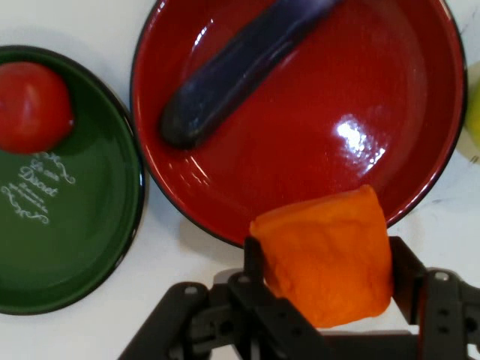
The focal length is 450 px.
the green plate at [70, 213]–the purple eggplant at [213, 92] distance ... 171 mm
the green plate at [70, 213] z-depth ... 400 mm
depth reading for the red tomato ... 344 mm
